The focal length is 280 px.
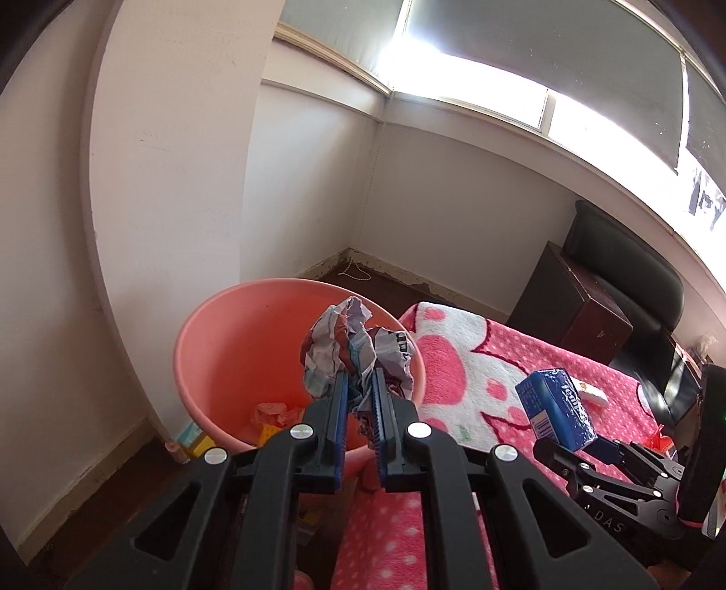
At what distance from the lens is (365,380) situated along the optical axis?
0.111 meters

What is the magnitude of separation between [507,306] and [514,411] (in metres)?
1.241

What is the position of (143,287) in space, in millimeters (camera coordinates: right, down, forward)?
(-317, -30, 316)

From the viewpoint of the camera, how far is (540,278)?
39.63 inches

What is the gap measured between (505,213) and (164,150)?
129.7 centimetres

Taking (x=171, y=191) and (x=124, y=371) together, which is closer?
(x=171, y=191)

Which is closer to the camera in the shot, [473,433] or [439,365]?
[473,433]

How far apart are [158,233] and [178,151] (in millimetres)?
118

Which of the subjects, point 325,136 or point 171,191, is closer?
point 171,191

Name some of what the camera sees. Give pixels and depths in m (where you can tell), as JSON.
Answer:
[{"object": "black chair", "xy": [621, 267]}, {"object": "crumpled paper ball", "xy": [350, 349], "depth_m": 0.116}, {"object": "pink bin", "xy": [226, 346], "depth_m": 0.284}]

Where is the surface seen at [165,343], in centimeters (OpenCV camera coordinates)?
(-33.8, 6.1, 39.3)

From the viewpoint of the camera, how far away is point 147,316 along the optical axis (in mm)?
339

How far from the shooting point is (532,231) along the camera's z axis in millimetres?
1107

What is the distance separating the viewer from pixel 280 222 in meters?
0.929

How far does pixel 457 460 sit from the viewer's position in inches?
2.43

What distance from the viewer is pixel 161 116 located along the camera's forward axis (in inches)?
8.54

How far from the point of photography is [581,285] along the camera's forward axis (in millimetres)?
583

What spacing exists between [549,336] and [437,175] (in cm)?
88.6
